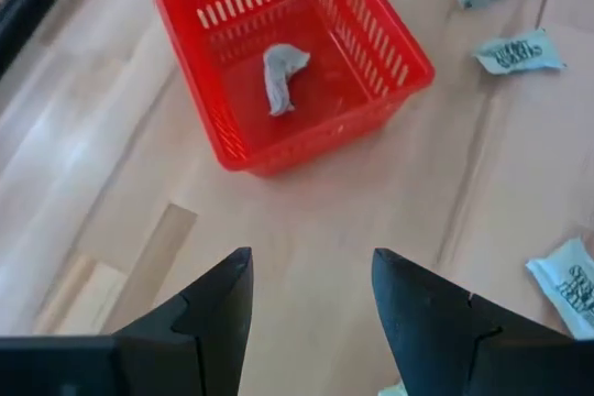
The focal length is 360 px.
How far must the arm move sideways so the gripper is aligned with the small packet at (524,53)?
0.141 metres right.
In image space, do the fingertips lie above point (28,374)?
Yep.
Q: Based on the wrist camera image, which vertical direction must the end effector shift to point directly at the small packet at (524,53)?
Shift up.
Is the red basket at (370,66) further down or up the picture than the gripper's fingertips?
In the picture, the red basket at (370,66) appears further up.
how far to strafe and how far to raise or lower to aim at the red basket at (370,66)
Move 0.044 metres right and 0.059 metres up.
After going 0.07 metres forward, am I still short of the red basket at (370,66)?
Yep
